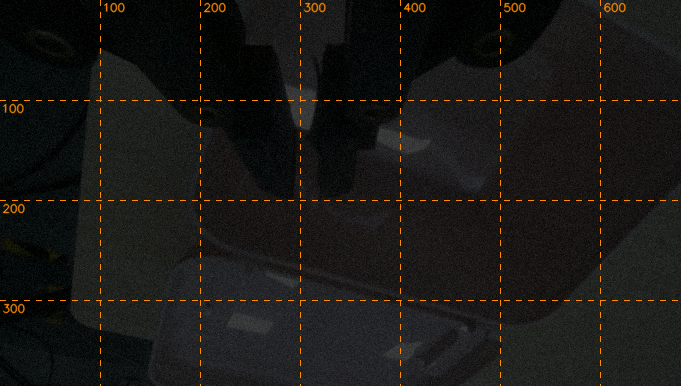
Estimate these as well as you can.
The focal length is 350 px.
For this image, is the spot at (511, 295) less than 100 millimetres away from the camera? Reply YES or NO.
NO.

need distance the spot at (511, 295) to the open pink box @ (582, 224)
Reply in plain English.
About 62 millimetres, straight-line.

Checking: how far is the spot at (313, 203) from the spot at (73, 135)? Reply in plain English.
Around 924 millimetres, point to point.

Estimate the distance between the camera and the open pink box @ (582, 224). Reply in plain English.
Maybe 208 millimetres.

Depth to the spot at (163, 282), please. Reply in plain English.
Close to 341 millimetres.

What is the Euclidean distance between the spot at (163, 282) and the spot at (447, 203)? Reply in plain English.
The distance is about 283 millimetres.

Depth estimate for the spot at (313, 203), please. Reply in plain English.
It's about 234 millimetres away.

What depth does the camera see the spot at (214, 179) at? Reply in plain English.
That's 181 millimetres.

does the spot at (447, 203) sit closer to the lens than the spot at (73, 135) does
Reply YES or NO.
YES.

